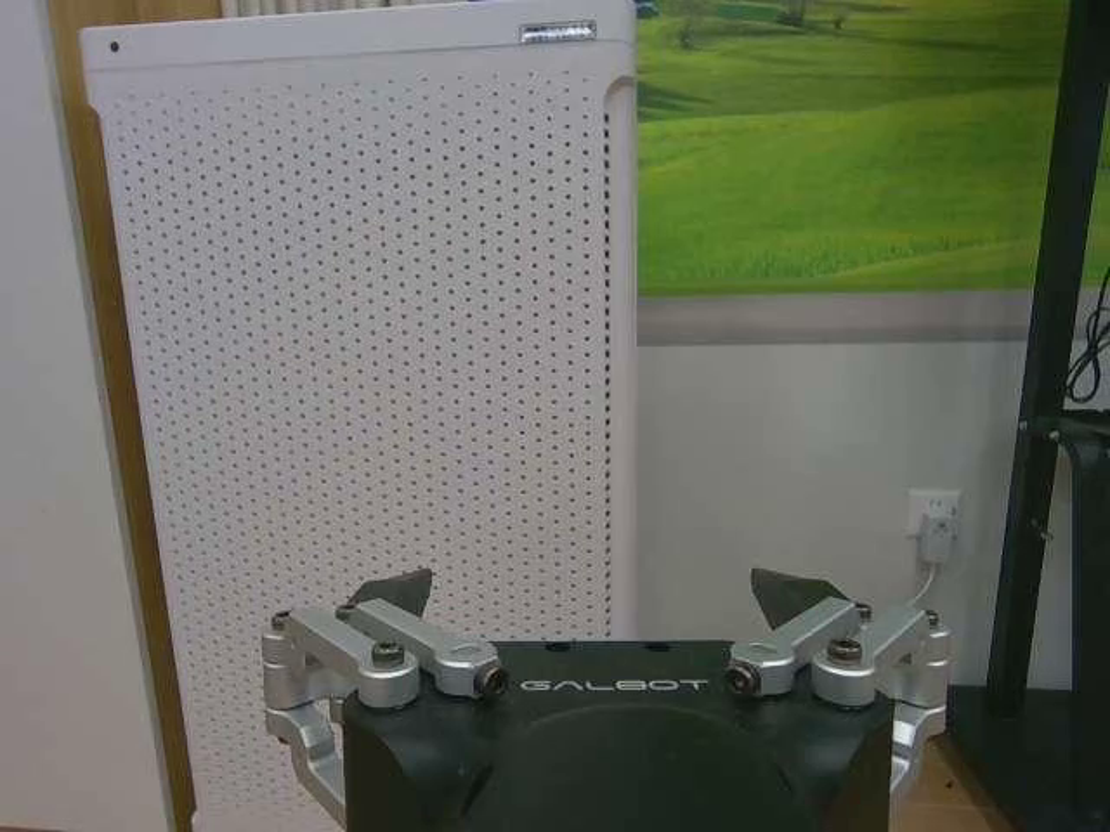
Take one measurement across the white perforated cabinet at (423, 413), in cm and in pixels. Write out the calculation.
True size ≈ 54.1 cm
Edge pixels: (144, 434), (633, 399)
Apparent size = √((633 − 144)² + (434 − 399)²) = 490 px
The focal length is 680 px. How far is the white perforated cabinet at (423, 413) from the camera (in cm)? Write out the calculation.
Depth = focal length × true size ÷ apparent size = 680 × 54.1 ÷ 490 = 75.1 cm
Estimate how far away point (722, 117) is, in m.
1.089
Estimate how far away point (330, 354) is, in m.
0.708
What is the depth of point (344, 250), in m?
0.683
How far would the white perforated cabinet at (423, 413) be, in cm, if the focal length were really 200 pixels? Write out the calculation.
Depth = focal length × true size ÷ apparent size = 200 × 54.1 ÷ 490 = 22.1 cm
